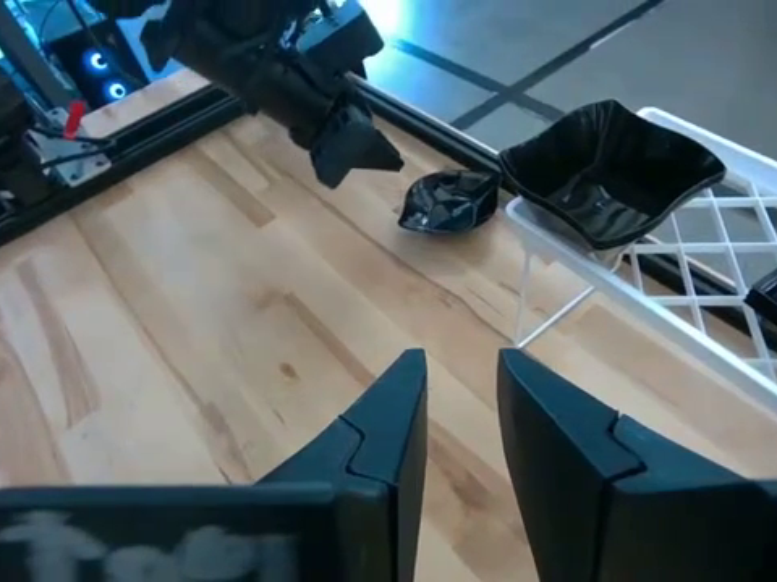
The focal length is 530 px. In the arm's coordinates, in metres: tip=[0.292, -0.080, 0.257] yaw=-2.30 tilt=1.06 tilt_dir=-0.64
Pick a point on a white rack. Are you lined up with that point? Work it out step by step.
White rack: pixel (769, 186)
Where the gripper would land, going straight down: below the image
Error right in the image ≈ 0.170 m
Error up in the image ≈ 0.182 m
Image right, in the arm's axes = (cos(yaw), sin(yaw)) = (cos(-2.30), sin(-2.30)) = (-0.666, -0.746)
Image up, in the arm's axes = (-sin(yaw), cos(yaw)) = (0.746, -0.666)
Move = error right × image right + error up × image up = 0.170 × (-0.666, -0.746) + 0.182 × (0.746, -0.666) = (0.023, -0.248) m
Goal = tip + move = (0.292, -0.080) + (0.023, -0.248) = (0.315, -0.328) m
Length of the move = √(0.023² + (-0.248)²) = 0.249 m
Lined up (within 0.02 m)? 0.249 ≥ 0.02, so no
